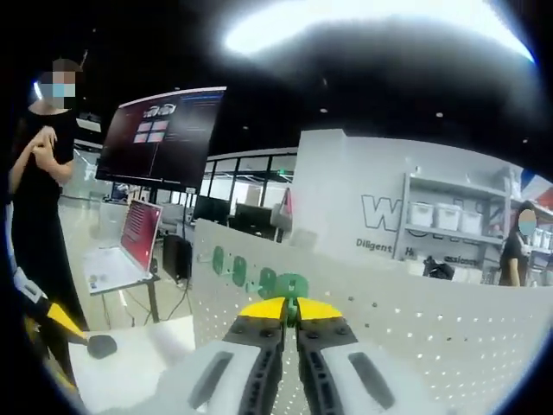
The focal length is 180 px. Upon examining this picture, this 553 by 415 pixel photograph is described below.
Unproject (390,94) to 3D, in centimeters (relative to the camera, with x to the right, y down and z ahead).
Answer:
(124.4, -140.0, 157.7)

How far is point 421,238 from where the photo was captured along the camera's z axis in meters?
1.901

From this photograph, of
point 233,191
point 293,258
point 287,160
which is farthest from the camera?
point 233,191

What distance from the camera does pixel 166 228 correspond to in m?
3.195

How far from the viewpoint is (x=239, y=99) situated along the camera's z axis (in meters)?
2.357

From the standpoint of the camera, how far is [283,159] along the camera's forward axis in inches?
153.24

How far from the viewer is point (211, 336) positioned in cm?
27.9

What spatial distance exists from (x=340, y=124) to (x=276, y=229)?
1.978 m

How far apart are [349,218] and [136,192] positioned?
4.513m

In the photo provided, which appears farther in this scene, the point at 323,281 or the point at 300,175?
the point at 300,175

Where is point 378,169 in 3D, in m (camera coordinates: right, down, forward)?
(1.345, -0.621, 2.399)

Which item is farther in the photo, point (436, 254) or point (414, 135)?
point (414, 135)

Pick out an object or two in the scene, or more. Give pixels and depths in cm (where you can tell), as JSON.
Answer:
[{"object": "mounting plate", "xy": [415, 337], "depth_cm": 11.7}, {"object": "green hook assembly", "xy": [286, 284]}, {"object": "hooks", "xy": [226, 270], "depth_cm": 25.9}, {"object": "tabletop", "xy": [130, 371]}, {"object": "monitor", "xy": [160, 137], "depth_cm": 44.7}]

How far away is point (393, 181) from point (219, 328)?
2.674m

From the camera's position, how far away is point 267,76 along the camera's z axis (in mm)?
1791

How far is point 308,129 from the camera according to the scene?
2934 millimetres

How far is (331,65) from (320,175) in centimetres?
161.6

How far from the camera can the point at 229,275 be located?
0.837 feet
